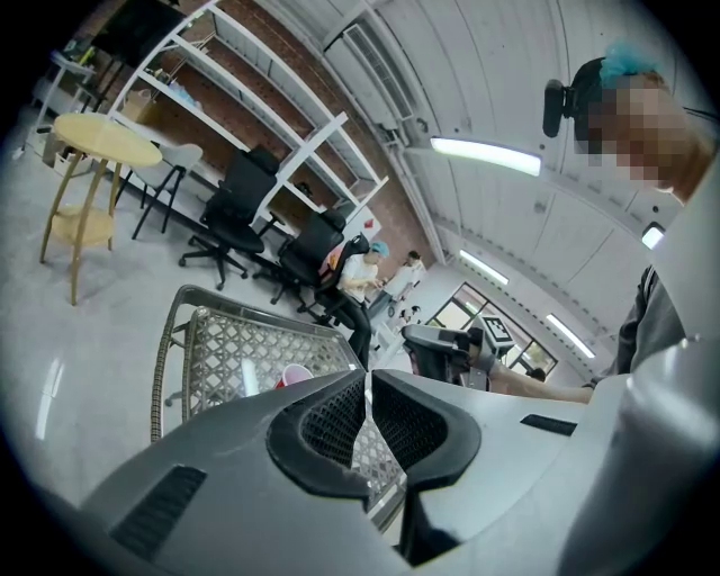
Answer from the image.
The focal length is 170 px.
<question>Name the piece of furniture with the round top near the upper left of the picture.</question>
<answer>It is a light yellow wooden table.</answer>
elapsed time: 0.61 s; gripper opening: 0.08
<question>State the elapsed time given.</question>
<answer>0.61 s</answer>
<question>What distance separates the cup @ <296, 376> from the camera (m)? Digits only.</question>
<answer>0.32</answer>
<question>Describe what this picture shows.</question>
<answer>A fisheye view from a gripper shows a bright workshop-like room with its jaws over a woven metallic-looking basket or tray, office chairs and shelving along a brick wall, and several people.</answer>
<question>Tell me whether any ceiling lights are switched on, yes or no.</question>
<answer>Yes, they are on.</answer>
